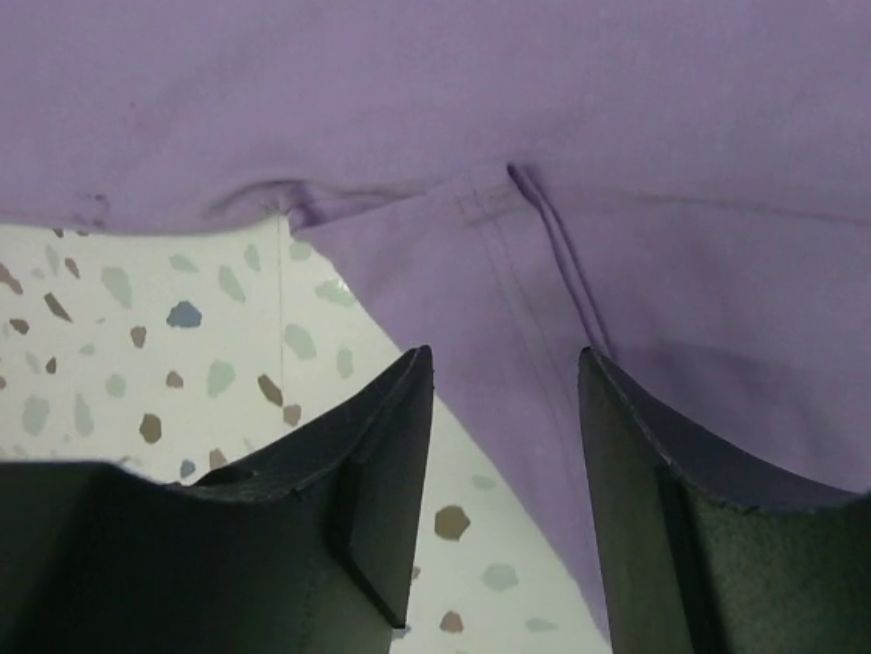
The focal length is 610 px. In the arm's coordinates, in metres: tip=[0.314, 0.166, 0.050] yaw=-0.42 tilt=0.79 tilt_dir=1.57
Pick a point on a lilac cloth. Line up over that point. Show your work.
Lilac cloth: pixel (685, 140)
Where the gripper would land: (550, 332)
Offset right in the picture ≈ 0.037 m
Offset up in the picture ≈ 0.055 m
Picture right, in the arm's axes = (cos(yaw), sin(yaw)) = (cos(-0.42), sin(-0.42)) = (0.913, -0.408)
Picture up, in the arm's axes = (-sin(yaw), cos(yaw)) = (0.408, 0.913)
Move = offset right · picture right + offset up · picture up = 0.037 · (0.913, -0.408) + 0.055 · (0.408, 0.913) = (0.056, 0.035) m
Goal = tip + move = (0.314, 0.166) + (0.056, 0.035) = (0.370, 0.201) m
Length of the move = √(0.056² + 0.035²) = 0.066 m
Lined up before moving (within 0.02 m)? 0.066 ≥ 0.02, so no
